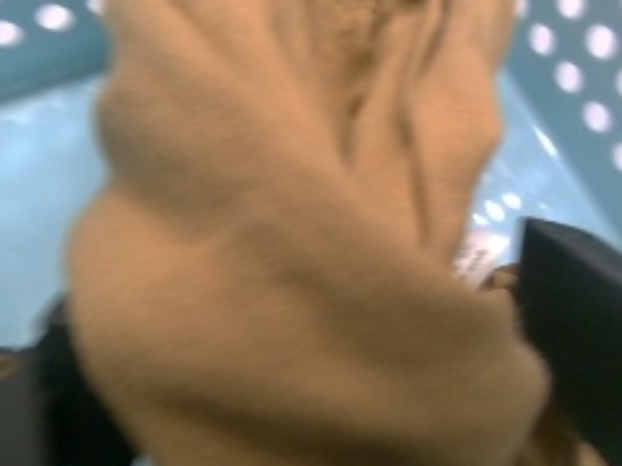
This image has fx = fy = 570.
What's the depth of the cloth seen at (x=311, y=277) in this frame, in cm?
7.1

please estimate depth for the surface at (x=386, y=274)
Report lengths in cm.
7.2

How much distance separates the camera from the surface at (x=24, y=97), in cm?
17.9

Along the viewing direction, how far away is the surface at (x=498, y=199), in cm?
18.4

